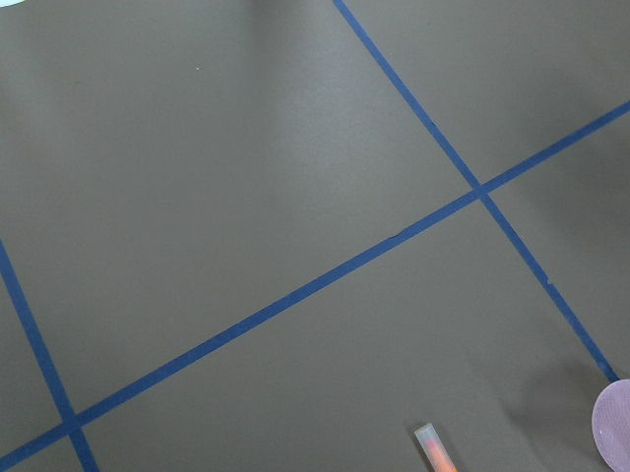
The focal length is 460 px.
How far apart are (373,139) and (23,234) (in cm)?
32.4

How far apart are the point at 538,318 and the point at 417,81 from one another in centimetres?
25.8

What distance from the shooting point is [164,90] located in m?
0.440

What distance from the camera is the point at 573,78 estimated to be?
19.14 inches

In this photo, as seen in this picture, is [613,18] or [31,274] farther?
[613,18]

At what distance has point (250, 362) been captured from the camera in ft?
1.225

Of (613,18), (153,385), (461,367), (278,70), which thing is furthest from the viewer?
(613,18)

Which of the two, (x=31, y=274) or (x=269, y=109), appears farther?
(x=269, y=109)

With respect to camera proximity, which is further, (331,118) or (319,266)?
(331,118)

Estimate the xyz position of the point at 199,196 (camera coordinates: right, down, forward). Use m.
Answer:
(-0.104, -0.038, 0.412)

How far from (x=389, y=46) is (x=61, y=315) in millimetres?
401

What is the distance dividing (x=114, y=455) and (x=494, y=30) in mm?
544

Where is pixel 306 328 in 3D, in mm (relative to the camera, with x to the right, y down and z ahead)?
(-7, 77, 385)

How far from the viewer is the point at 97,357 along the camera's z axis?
1.197 feet

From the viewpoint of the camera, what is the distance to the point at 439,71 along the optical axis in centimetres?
47.4

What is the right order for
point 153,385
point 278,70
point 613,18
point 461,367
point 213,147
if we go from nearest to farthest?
point 153,385 → point 461,367 → point 213,147 → point 278,70 → point 613,18

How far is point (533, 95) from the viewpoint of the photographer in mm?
475

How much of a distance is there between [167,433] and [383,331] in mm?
190

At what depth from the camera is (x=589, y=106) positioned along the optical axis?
1.565ft

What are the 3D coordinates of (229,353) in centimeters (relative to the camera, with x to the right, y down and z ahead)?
(-7.0, 9.5, 37.4)

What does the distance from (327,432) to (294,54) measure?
357 millimetres

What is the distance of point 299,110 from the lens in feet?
1.464

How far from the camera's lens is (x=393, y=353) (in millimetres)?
385
